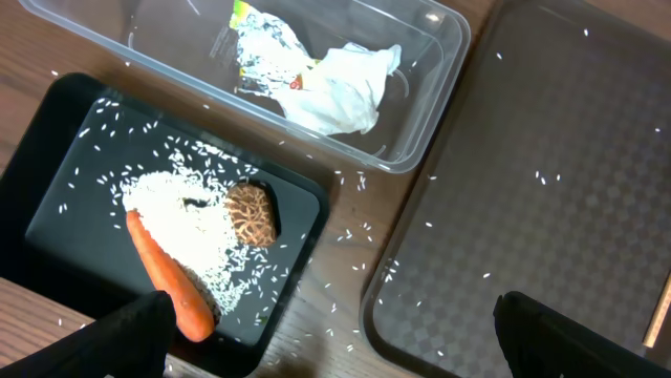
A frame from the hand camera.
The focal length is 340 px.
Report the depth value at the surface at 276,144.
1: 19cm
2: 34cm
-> 2
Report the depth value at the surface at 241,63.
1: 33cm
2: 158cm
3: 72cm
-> 1
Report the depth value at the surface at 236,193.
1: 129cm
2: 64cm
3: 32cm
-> 3
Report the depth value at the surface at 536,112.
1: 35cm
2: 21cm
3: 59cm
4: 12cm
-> 1
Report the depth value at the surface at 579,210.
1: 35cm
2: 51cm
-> 1
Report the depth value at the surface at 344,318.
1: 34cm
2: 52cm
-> 1
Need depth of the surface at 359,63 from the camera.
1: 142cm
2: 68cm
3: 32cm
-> 3
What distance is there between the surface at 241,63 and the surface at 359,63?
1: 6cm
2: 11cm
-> 2
